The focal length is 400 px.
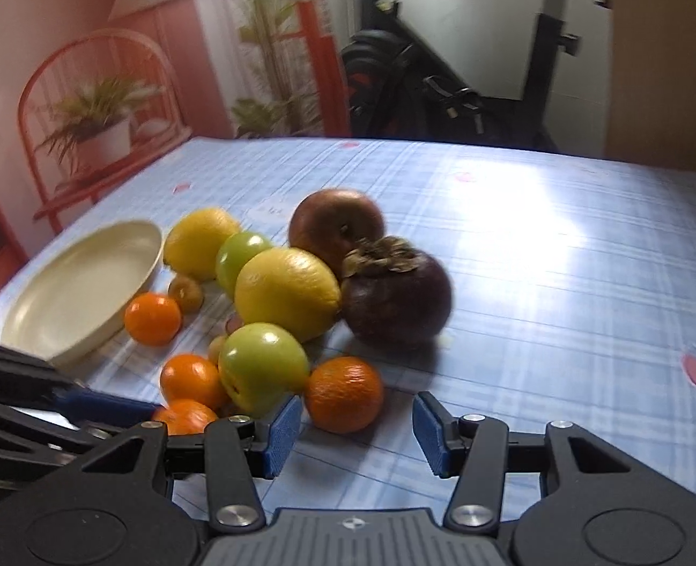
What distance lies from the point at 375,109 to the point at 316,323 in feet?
3.782

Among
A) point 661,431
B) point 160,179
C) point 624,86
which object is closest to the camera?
point 661,431

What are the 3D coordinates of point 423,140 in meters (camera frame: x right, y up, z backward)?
(0.227, 0.436, -1.161)

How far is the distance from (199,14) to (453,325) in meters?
0.994

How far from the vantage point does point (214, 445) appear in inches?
3.15

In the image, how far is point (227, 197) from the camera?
0.430m

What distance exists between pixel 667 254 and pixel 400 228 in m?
0.224

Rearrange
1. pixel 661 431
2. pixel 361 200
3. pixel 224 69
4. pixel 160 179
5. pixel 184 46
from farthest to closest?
pixel 224 69 → pixel 184 46 → pixel 160 179 → pixel 361 200 → pixel 661 431

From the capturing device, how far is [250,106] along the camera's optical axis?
100.5 cm

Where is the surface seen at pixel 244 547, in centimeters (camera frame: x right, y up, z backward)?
(-1.5, -3.8, -4.8)

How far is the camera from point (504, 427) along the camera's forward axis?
0.086m

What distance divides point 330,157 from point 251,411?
13.87 inches

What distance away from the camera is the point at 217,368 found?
0.709 feet

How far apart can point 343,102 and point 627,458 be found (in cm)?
125.9

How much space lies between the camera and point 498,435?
8.3 cm

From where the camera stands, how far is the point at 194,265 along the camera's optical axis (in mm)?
289

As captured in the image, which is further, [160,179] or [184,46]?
[184,46]

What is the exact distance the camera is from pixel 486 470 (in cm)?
6.9

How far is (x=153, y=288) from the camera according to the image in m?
0.317

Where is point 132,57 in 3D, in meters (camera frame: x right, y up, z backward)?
(-0.510, 0.543, -0.747)

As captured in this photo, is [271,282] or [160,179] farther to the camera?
[160,179]

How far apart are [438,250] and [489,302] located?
6.5 cm

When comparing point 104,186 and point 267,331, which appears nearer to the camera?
point 267,331
